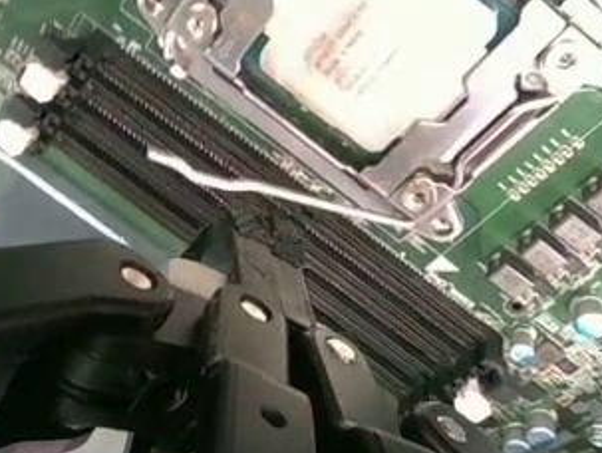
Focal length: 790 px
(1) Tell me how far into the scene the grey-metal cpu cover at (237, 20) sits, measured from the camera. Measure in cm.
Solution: 19.0 centimetres
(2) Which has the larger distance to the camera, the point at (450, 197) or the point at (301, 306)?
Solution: the point at (450, 197)
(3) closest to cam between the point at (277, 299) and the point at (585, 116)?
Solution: the point at (277, 299)
